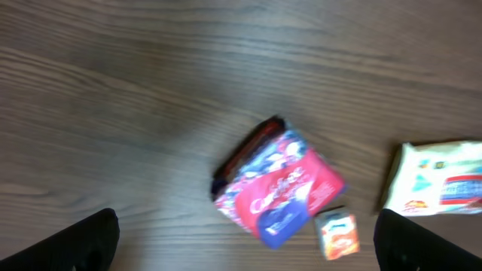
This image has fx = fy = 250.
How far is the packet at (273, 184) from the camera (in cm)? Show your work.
Actual span ≈ 12.6 cm
Opposite edges: (235, 222), (311, 147)
Span in pixels = √((311 - 235)² + (222 - 147)²) = 107 px
Depth = focal length · actual span / span in pixels = 250 · 12.6 / 107 = 29.4 cm
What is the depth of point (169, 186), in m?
0.327
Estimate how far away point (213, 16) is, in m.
0.268
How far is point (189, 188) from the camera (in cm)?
33.2
